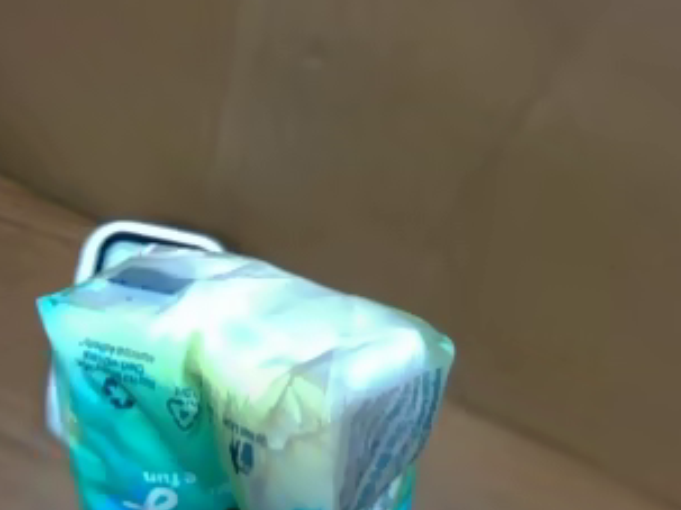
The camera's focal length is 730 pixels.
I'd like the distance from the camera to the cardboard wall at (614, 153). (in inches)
13.0
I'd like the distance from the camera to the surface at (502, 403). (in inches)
20.2
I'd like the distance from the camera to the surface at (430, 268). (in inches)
17.4
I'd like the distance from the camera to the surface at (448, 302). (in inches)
17.9
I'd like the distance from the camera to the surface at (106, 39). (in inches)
16.5
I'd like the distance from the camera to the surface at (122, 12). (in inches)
15.7
